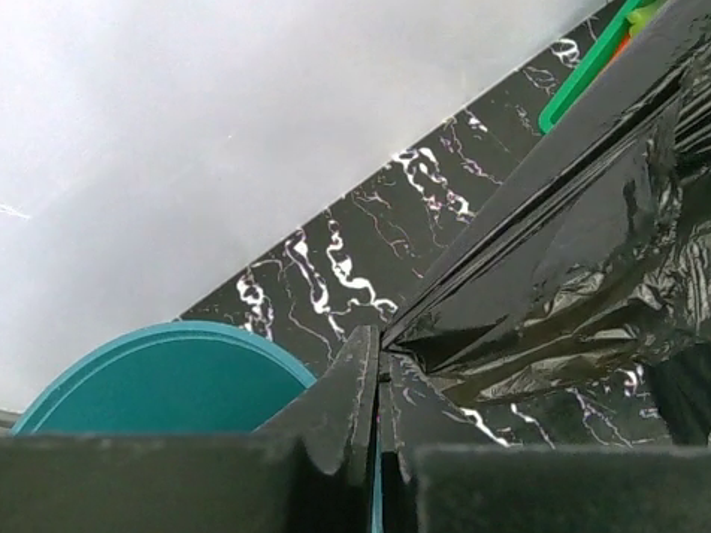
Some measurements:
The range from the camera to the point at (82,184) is 492mm.
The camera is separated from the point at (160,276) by 623mm.
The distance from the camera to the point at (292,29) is 486mm.
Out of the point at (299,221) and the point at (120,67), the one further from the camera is the point at (299,221).
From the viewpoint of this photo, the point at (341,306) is 619mm away.
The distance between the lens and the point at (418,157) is 660mm.
